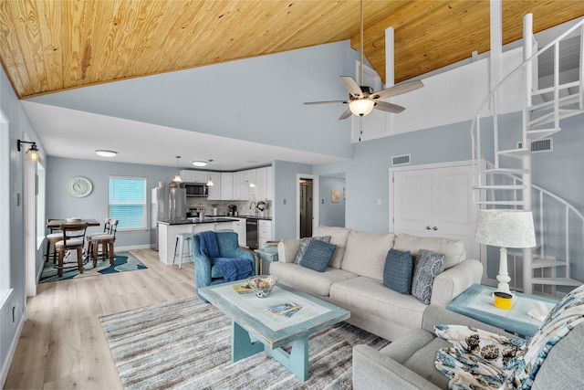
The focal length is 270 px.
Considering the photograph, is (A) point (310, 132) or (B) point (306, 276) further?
(A) point (310, 132)

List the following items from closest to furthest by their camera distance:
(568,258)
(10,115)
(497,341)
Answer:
(497,341)
(10,115)
(568,258)

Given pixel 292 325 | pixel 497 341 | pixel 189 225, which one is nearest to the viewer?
pixel 497 341

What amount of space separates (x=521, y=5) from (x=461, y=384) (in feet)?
18.0

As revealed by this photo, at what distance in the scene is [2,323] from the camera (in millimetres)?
2082

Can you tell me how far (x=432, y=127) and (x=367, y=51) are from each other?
2.44m

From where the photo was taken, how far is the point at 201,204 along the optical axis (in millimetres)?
8391

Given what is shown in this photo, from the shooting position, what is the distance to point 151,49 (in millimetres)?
2623

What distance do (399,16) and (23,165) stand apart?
19.3ft

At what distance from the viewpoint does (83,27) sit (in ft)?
5.92

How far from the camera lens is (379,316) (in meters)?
2.52

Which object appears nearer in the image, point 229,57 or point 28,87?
point 28,87

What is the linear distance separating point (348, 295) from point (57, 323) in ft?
10.4

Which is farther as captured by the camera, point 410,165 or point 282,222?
point 282,222

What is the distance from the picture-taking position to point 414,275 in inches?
101

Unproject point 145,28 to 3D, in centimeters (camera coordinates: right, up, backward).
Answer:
(-114, 129, -212)

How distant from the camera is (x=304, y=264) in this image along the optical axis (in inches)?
138

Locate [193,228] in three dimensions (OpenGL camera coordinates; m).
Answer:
(-2.12, -0.73, -5.89)

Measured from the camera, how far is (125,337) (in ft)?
8.82

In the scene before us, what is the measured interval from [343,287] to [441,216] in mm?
2922

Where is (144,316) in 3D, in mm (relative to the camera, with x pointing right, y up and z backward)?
(-1702, -1402, -3154)

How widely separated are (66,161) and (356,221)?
6.79m

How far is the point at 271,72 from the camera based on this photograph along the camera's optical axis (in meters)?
4.64
